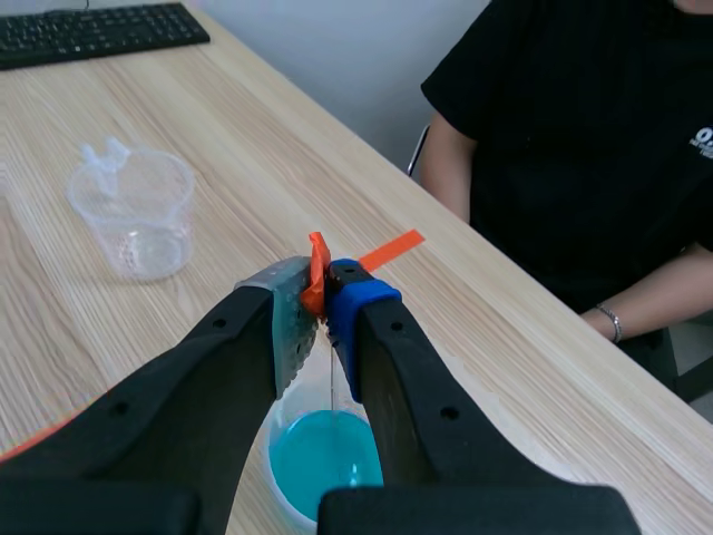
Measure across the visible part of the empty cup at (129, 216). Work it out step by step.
Actual size ≈ 11.3 cm
Edge pixels: (126, 278), (133, 149)
Apparent size = √((133 − 126)² + (278 − 149)²) = 129 px
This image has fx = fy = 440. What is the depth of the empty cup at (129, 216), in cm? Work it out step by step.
Distance = focal length × actual size / apparent size = 440 × 11.3 / 129 = 38.5 cm
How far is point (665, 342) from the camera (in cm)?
131.3
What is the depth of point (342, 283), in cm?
11.2
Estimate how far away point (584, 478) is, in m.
0.345
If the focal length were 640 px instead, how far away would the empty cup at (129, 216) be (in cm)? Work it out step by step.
Distance = focal length × actual size / apparent size = 640 × 11.3 / 129 = 56.1 cm
